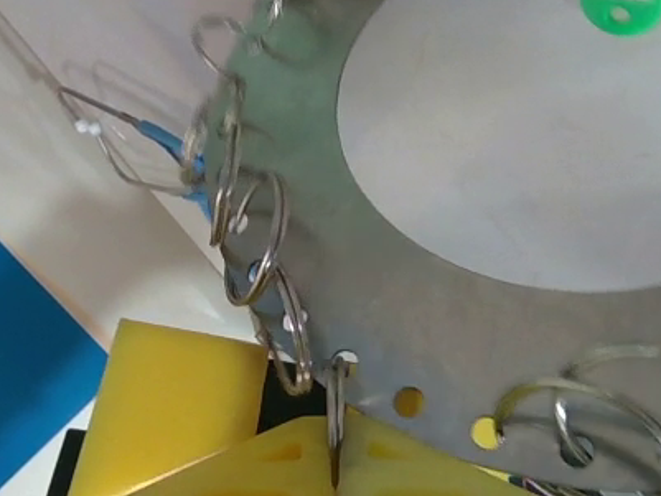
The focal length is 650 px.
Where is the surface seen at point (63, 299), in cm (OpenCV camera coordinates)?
(-25.4, 4.8, 61.5)

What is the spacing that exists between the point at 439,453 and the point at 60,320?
1.968ft

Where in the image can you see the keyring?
[297, 236]

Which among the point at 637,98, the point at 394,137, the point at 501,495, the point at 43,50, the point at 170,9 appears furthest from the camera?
the point at 43,50

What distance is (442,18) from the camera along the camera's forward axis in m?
0.219

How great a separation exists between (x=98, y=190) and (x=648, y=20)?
561mm

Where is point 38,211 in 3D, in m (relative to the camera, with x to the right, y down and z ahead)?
(-0.275, -0.034, 0.606)

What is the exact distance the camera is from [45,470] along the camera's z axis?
23.73 inches

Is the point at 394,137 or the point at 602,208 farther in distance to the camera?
the point at 394,137

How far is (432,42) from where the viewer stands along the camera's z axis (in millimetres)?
229

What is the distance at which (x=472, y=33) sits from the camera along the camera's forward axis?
214mm

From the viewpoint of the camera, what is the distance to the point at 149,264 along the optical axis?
658mm

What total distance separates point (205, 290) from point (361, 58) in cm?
46.6

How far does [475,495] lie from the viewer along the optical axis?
7.1 centimetres

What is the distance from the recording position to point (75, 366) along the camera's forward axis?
2.028 feet

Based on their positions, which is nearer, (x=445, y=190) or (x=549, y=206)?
(x=549, y=206)

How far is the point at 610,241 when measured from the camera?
0.786 ft

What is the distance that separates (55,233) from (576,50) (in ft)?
1.775

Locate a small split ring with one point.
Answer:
(335, 393)
